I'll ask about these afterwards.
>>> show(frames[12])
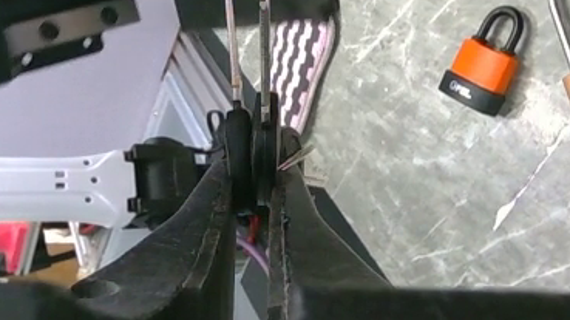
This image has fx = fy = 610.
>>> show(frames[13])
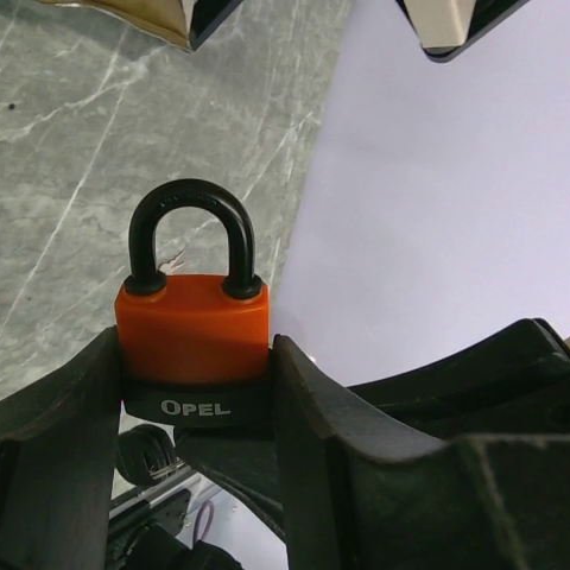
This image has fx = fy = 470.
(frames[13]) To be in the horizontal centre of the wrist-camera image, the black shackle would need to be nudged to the right.
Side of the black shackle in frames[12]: right.
